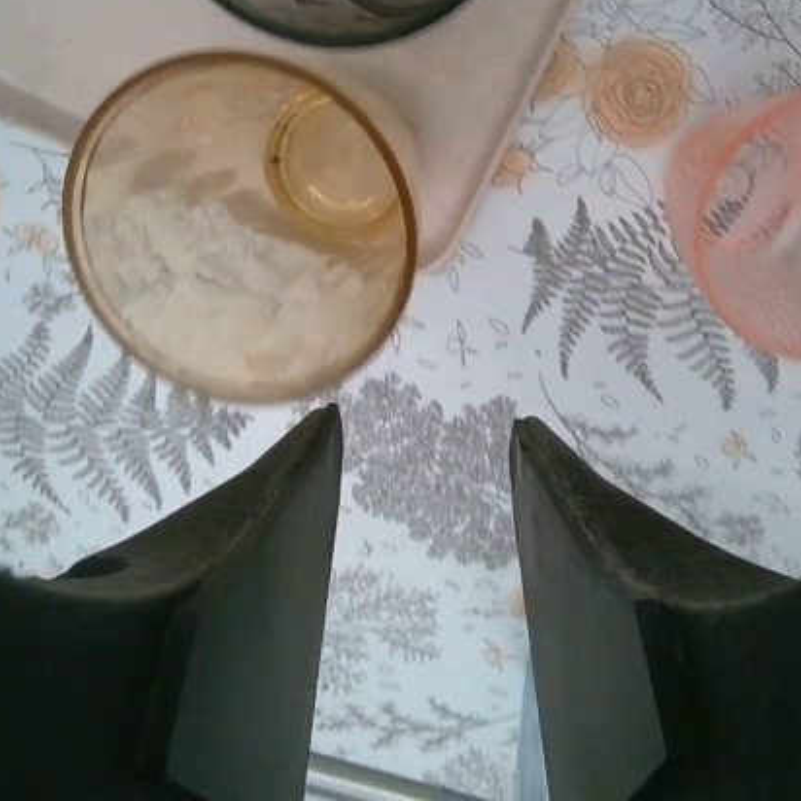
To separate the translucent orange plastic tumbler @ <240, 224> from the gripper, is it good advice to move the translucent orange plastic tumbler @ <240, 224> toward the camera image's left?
yes
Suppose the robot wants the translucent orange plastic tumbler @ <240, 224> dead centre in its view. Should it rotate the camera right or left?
left
